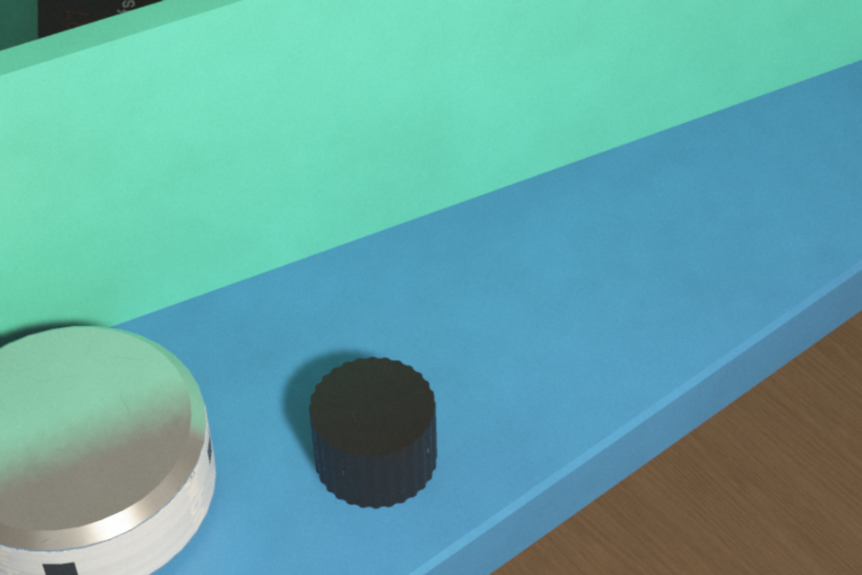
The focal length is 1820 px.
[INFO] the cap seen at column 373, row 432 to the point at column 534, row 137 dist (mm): 147
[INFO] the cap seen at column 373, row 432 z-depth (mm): 556
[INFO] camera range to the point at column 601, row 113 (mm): 659
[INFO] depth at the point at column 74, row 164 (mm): 565
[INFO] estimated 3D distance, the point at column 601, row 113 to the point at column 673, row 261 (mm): 63
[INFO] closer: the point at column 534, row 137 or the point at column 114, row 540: point at column 114, row 540
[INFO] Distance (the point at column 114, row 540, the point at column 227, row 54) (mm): 152
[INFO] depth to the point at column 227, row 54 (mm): 561
